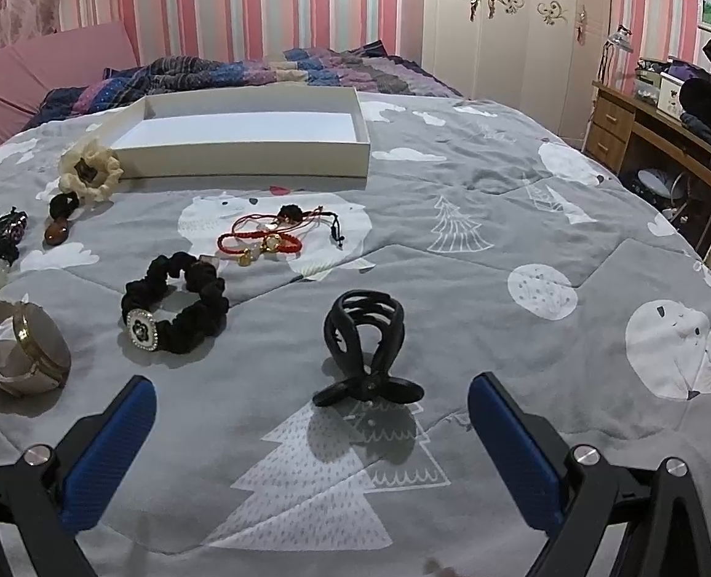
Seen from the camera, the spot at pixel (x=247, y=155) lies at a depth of 0.320 meters.
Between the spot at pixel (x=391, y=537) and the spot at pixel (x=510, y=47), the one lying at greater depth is the spot at pixel (x=510, y=47).
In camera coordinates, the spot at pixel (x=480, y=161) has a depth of 0.399 meters.
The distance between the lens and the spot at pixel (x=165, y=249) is 0.241 meters.
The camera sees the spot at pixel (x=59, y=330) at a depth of 0.162 meters.
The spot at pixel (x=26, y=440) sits 0.119 meters from the camera.
